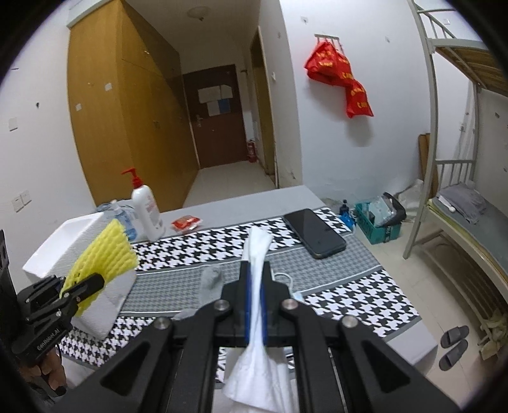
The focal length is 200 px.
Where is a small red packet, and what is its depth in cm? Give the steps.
Location: (187, 222)
Opposite edges: (175, 229), (198, 217)
Span in pixels = √((198 − 175)² + (229 − 217)²) = 26 px
Real span ≈ 6.8 cm
Depth = focal length × real span / span in pixels = 200 × 6.8 / 26 = 52.3 cm
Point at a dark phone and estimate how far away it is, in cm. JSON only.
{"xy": [321, 241], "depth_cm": 36.9}
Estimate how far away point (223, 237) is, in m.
0.449
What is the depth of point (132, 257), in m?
0.164
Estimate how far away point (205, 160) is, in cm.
382.4
